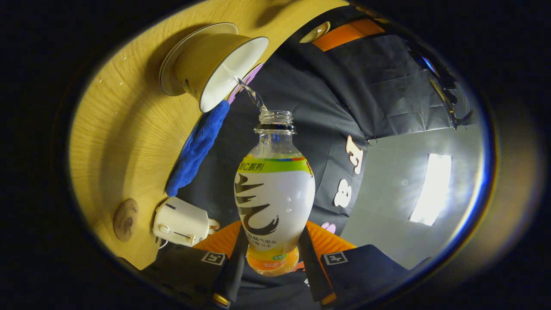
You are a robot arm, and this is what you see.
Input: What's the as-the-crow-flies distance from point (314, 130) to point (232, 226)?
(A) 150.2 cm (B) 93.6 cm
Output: (B) 93.6 cm
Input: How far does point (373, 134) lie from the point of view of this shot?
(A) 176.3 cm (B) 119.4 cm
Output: (B) 119.4 cm
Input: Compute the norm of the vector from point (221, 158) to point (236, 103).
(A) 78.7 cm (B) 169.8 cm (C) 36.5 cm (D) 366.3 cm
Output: (C) 36.5 cm
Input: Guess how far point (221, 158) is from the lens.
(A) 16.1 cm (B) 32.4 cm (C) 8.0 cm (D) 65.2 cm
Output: (D) 65.2 cm
